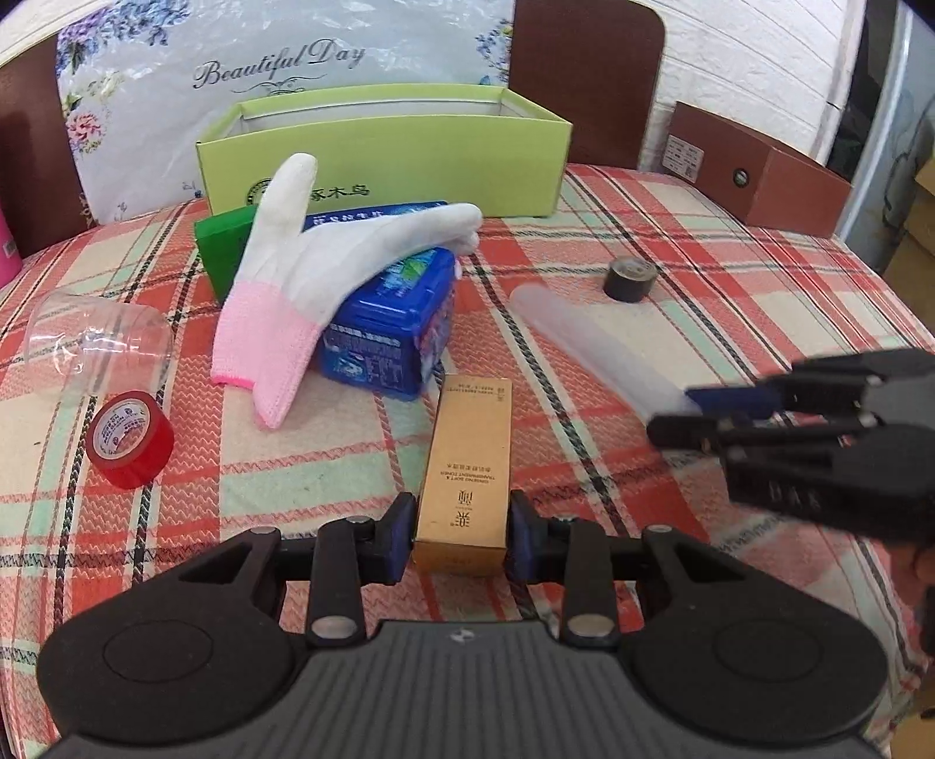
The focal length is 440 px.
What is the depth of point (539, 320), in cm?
25.4
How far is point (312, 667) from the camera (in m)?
0.050
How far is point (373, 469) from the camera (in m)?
0.181
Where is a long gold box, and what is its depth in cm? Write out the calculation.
Position in the image: (468, 467)
Opposite edges: (426, 471), (510, 478)
Size in pixels = √((510 − 426)² + (478 − 471)²) = 84 px
Actual size ≈ 2.9 cm
Depth = focal length × actual size ÷ size in pixels = 440 × 2.9 ÷ 84 = 15.2 cm
